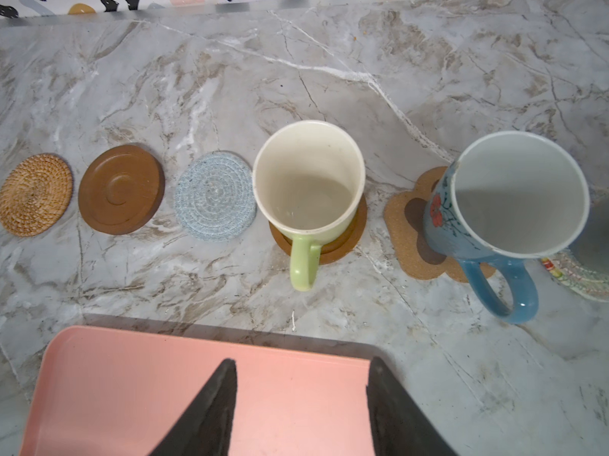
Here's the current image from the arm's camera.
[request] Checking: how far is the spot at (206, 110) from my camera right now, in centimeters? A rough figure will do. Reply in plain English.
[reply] In camera coordinates, the spot at (206, 110) has a depth of 34 centimeters.
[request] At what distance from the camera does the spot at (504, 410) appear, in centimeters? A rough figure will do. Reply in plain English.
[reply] In this image, the depth of the spot at (504, 410) is roughly 24 centimeters.
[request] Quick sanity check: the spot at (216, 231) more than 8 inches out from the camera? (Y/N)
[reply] Y
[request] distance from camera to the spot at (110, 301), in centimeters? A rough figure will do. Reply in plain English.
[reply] The spot at (110, 301) has a depth from the camera of 30 centimeters.
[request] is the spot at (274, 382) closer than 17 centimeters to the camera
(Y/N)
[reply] N
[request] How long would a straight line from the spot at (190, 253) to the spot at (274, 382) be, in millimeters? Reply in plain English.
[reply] In the real scene, the spot at (190, 253) and the spot at (274, 382) are separated by 161 millimeters, point to point.
